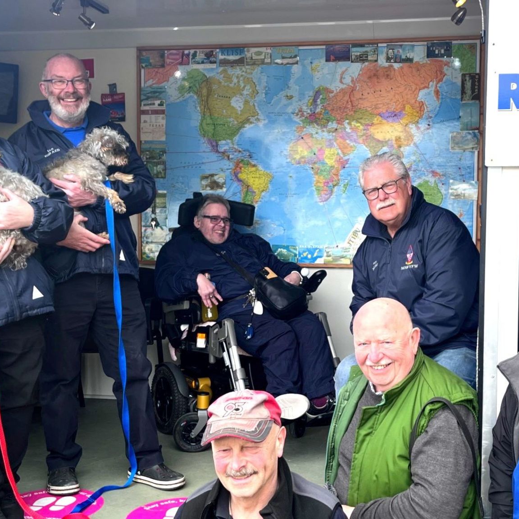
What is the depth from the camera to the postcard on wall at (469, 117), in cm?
496.1
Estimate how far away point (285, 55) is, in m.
5.18
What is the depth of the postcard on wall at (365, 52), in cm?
506.6
